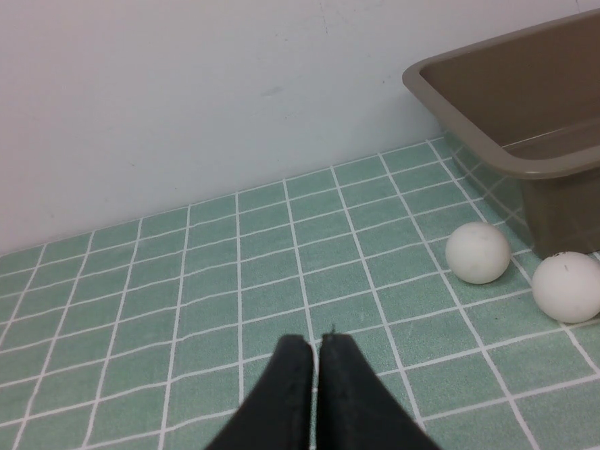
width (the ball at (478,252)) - 40 millimeters
